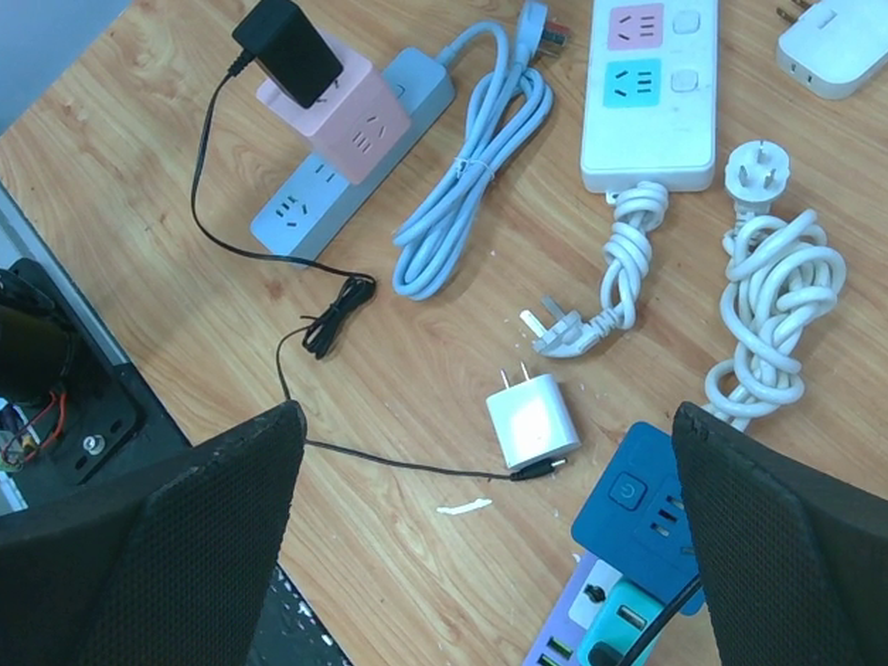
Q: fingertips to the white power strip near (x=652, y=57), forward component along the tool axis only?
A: That'd be 29.5 cm.
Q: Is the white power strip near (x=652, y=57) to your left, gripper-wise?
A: No.
